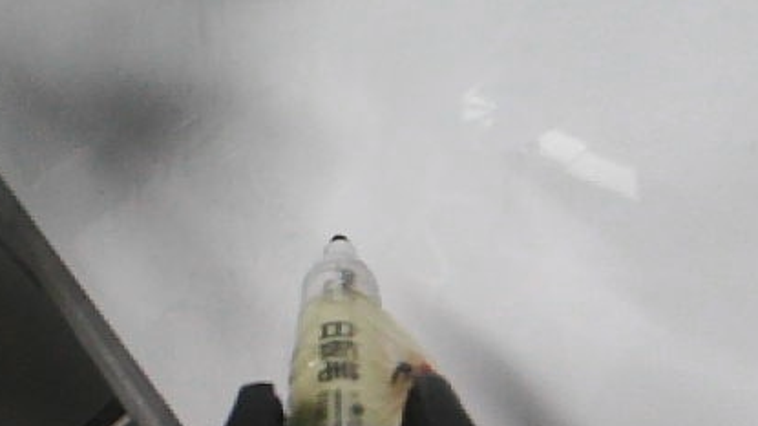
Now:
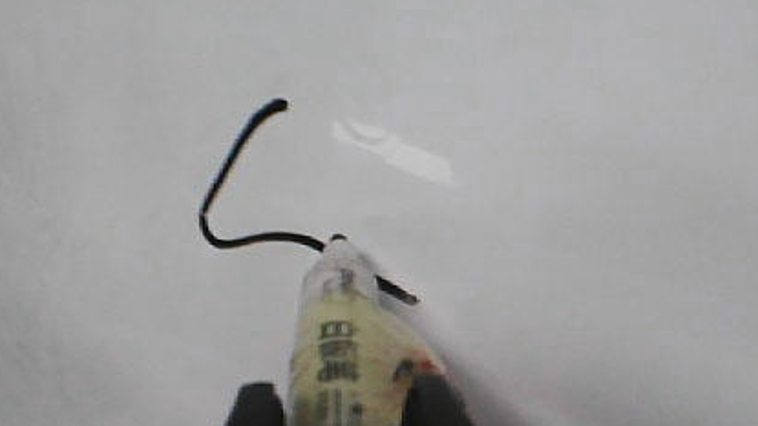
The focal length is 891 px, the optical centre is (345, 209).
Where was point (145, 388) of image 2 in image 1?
hidden
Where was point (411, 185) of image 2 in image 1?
[636, 254]
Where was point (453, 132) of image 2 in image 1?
[682, 214]
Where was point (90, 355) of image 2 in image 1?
hidden
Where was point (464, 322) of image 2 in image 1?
[673, 383]
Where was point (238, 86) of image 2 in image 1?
[480, 143]
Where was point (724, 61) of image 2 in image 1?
out of view
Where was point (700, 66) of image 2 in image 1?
out of view
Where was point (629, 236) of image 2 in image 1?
out of view
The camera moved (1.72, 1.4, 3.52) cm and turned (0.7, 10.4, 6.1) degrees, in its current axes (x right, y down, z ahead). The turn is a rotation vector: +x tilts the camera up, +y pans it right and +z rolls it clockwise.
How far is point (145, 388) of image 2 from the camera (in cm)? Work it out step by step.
Match in image 1: hidden, so can't triangulate
Depth by eye ≈ 25.8 cm
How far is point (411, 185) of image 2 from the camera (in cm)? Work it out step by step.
Match in image 1: (636, 254)
Lens distortion: small
With the camera's turn undone = (636, 254) rotated by (-0.7, -10.4, -6.1) degrees = (469, 241)
Parallax in x = 469 − 411 = 58 px
Pixels from centre = 469 − 345 = 124 px
Depth = (focal length × move right − pixels from centre × move ahead) ÷ parallax = (891 × 1.72 − 124 × 3.52) ÷ 58 = (1532.52 − 436.48) ÷ 58 = 1096.04 ÷ 58 = 18.9 cm
